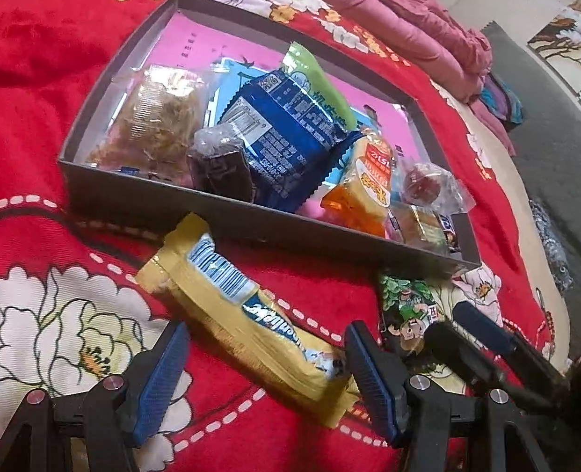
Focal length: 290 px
How far from the camera would you say the spot at pixel (x=375, y=285) is (meters)? -> about 0.181 m
Determine the distance from the spot at pixel (x=426, y=357) to the spot at pixel (x=379, y=190). Measure in meters. -> about 0.112 m
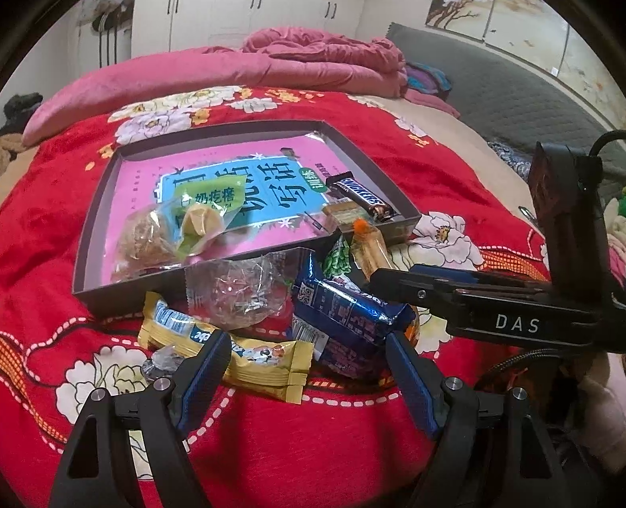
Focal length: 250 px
How far from the camera would you say the spot at pixel (x=276, y=451) is (meters)? -> about 0.106 m
Determine the distance from the spot at pixel (x=252, y=143) to the spot at pixel (x=390, y=313). Measure in meters. -> about 0.292 m
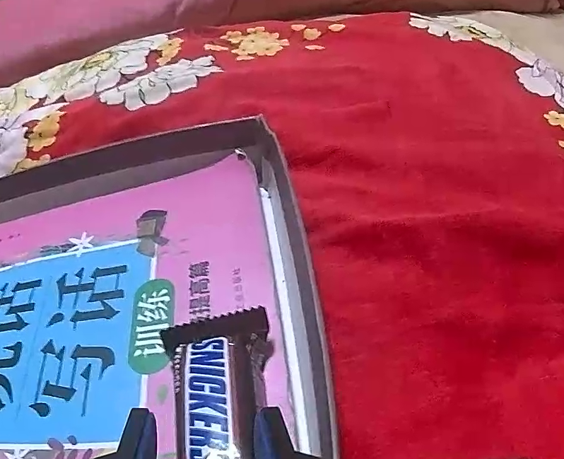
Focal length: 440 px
How far from the camera would you say the spot at pixel (x=63, y=438) is (meters)? -> about 0.140 m
Determine the distance from the spot at pixel (x=102, y=170) to the spot at pixel (x=235, y=286). Measure in meters. -> about 0.129 m
